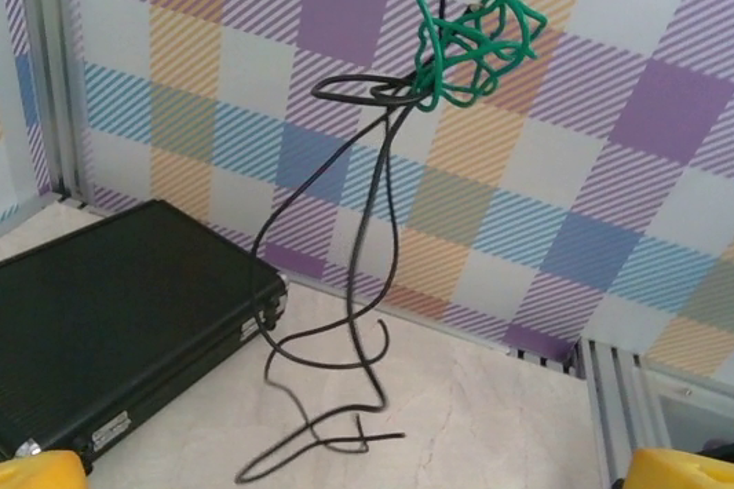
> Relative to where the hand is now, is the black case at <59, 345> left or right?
Relative to my fingers, the black case at <59, 345> is on my left.
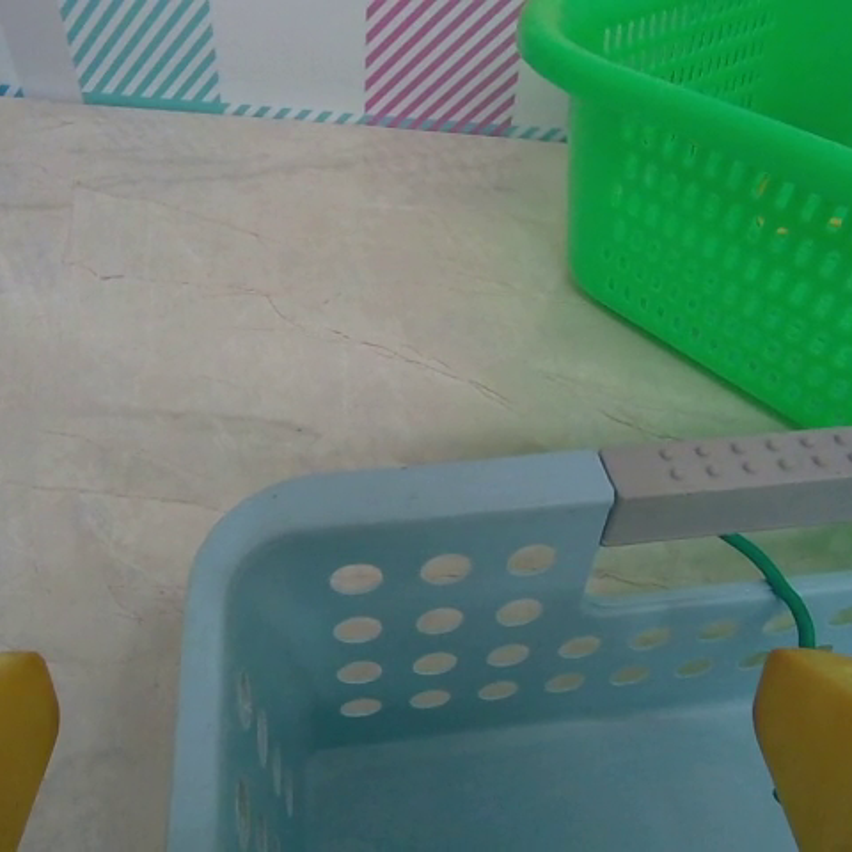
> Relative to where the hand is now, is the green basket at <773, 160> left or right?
Relative to my fingers, the green basket at <773, 160> is on my right.
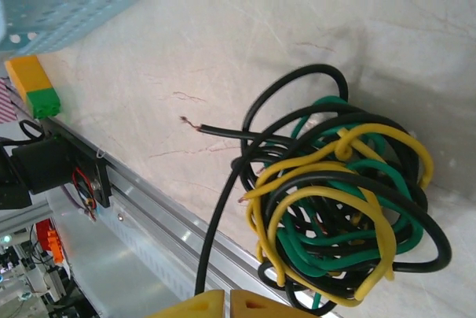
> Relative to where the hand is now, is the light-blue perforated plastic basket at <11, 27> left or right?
Relative to my fingers, the light-blue perforated plastic basket at <11, 27> is on my left.
